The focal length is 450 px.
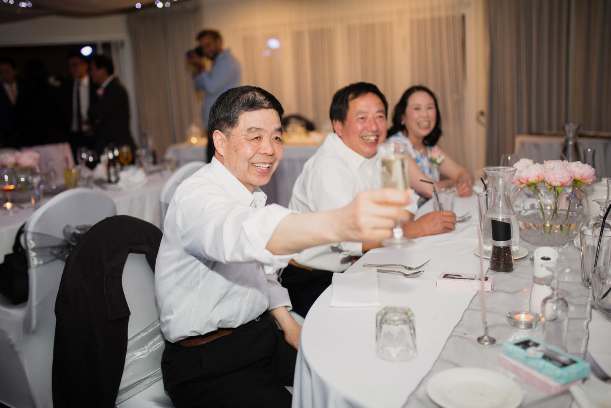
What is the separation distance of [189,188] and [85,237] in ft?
1.43

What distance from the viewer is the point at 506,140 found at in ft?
19.3

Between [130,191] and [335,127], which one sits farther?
[130,191]

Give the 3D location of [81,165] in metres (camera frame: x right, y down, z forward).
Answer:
(-1.71, -0.29, 3.46)

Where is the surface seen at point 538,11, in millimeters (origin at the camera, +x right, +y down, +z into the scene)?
(2794, -2301, 5438)

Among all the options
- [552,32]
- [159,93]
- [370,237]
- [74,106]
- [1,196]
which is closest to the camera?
[370,237]

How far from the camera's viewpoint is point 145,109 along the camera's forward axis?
8375mm

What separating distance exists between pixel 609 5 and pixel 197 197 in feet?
18.7

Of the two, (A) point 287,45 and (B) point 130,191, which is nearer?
(B) point 130,191

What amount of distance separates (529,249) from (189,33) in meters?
7.35

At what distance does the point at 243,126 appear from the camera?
140cm

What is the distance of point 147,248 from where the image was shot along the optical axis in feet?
5.19

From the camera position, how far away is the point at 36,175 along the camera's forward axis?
10.6ft

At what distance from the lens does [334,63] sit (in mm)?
6840

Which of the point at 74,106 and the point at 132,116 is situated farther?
the point at 132,116

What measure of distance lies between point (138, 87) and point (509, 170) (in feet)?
26.4

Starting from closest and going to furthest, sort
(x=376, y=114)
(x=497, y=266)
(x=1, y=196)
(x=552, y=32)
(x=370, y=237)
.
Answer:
(x=370, y=237)
(x=497, y=266)
(x=376, y=114)
(x=1, y=196)
(x=552, y=32)

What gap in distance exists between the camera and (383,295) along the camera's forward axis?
4.29 ft

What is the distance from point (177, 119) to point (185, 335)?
24.5ft

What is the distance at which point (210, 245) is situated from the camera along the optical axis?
1070 millimetres

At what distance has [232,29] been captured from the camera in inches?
293

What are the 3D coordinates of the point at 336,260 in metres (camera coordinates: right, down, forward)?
(0.14, 0.26, 2.07)

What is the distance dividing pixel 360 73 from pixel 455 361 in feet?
20.3
